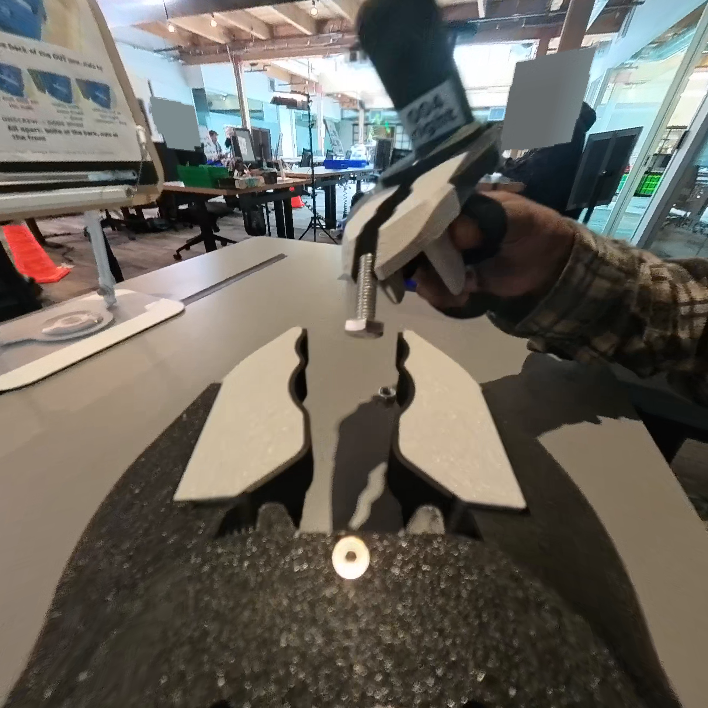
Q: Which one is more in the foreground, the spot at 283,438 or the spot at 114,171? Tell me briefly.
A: Should be the spot at 283,438.
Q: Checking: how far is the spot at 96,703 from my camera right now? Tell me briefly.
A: Depth: 0.036 metres.
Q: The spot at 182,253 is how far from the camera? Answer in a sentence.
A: I'd estimate 3.204 metres.
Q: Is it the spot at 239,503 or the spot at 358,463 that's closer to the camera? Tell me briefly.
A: The spot at 239,503, by the look of it.
